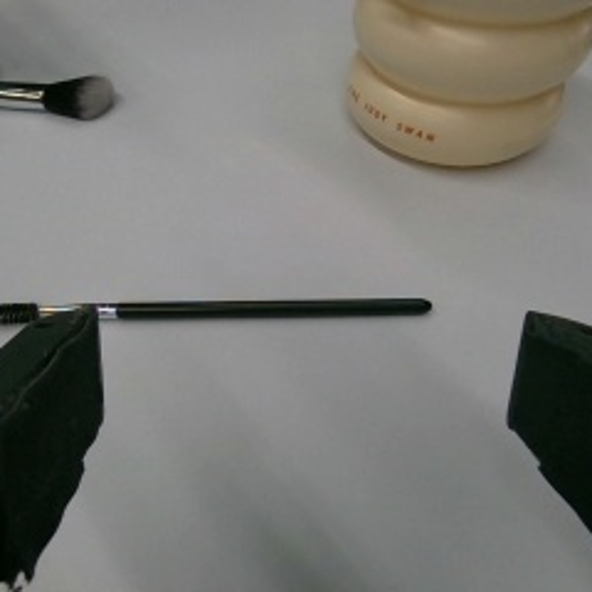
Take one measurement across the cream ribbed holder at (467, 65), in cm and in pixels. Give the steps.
Physical size ≈ 8.8 cm
Opposite edges: (351, 83), (563, 83)
Apparent size = 563 - 351 = 212 px
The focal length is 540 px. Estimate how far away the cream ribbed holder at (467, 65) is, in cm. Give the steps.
Depth = focal length * physical size / apparent size = 540 * 8.8 / 212 = 22.4 cm
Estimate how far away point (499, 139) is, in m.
0.231
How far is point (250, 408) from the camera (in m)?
0.174
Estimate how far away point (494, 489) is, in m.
0.154
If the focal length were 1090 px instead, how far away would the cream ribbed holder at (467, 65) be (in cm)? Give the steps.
Depth = focal length * physical size / apparent size = 1090 * 8.8 / 212 = 45.2 cm
